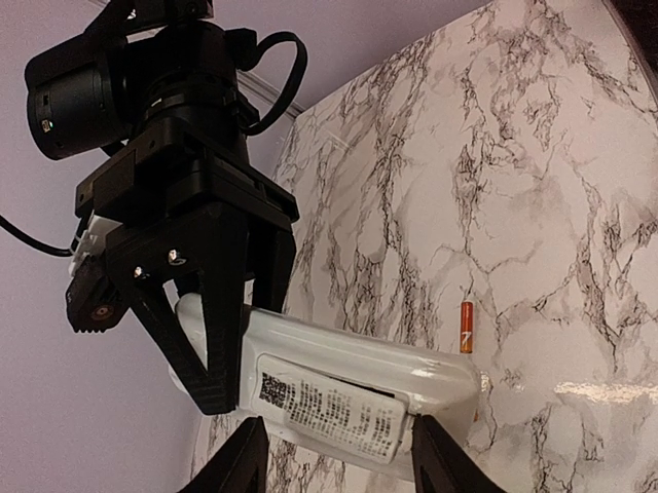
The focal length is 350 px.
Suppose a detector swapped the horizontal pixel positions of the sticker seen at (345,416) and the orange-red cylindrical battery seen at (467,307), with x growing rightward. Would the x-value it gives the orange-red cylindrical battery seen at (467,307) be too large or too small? Too small
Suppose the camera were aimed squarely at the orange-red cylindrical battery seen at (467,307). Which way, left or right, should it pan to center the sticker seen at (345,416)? Left
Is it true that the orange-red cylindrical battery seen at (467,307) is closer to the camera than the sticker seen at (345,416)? No
